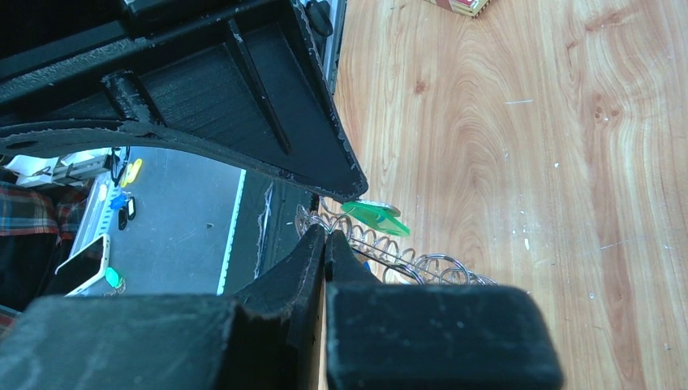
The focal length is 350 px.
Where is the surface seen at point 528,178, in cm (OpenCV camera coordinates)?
(16.0, -1.2, 29.4)

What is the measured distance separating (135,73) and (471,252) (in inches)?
10.83

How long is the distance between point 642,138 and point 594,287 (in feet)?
0.39

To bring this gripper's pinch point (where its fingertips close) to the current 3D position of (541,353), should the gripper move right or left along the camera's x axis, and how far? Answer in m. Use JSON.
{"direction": "right", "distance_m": 0.024}

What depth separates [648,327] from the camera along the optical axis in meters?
0.23

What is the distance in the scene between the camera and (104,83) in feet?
0.33

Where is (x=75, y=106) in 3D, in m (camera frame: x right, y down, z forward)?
(-0.079, -0.026, 0.103)

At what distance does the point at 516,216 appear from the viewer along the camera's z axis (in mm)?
290

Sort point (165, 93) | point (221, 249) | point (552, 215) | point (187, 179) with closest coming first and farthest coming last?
point (165, 93) → point (552, 215) → point (221, 249) → point (187, 179)

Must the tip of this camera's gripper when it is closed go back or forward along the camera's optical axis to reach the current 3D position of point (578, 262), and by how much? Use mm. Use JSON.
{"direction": "forward", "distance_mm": 108}

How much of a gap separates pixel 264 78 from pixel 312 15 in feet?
1.40

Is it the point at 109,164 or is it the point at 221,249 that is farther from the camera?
the point at 109,164

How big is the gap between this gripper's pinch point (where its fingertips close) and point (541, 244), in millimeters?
208

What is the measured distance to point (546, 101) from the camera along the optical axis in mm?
308

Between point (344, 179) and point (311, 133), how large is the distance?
2.3 centimetres

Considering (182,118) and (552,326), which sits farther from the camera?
(552,326)

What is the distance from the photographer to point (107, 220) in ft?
2.15

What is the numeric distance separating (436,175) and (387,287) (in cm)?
31.9

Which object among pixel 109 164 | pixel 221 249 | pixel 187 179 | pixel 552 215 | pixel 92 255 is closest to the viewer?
pixel 552 215

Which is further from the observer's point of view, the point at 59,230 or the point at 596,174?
the point at 59,230

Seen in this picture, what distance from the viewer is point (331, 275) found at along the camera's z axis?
95mm

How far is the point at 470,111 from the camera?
0.34 m

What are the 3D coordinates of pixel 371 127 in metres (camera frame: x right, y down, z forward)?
(0.036, -0.075, 0.400)

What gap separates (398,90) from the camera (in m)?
0.40

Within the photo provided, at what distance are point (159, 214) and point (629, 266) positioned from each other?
0.60 m

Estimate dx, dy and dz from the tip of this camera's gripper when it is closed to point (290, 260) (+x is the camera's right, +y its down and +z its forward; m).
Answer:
(-0.009, 0.003, -0.043)

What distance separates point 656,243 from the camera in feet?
0.78
